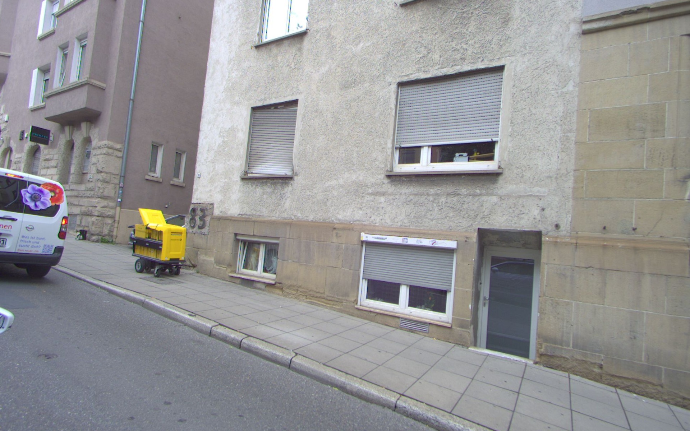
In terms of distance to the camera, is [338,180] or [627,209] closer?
[627,209]

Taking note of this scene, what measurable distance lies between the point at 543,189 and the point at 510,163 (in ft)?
1.97

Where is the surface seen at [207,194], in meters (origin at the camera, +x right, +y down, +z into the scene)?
(-3.63, -0.77, 9.24)

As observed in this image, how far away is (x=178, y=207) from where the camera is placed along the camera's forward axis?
576 inches

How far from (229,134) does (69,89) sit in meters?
8.47

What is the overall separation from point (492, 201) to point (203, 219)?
22.5 feet

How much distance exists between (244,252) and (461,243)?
5272 mm

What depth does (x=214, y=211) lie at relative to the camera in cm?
900

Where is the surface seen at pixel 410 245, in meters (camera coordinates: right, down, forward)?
(1.10, 0.33, 6.12)

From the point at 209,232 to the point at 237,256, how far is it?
3.36 feet

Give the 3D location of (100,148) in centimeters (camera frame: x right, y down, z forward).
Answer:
(-863, -260, 1242)

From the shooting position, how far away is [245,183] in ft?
28.0

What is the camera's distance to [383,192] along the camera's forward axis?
21.5ft

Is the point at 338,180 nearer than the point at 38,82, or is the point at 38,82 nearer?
the point at 338,180

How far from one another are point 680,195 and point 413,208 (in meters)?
3.52

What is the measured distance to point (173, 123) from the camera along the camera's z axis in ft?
46.6

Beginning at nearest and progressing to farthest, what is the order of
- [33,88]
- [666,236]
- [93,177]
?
[666,236] → [93,177] → [33,88]

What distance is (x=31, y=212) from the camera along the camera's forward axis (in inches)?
236

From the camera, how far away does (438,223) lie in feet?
19.6

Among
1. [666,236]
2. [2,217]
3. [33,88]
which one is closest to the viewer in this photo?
[666,236]

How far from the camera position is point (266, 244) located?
8.14 metres

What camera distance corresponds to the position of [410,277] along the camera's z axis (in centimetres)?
614

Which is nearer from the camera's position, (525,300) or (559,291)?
(559,291)
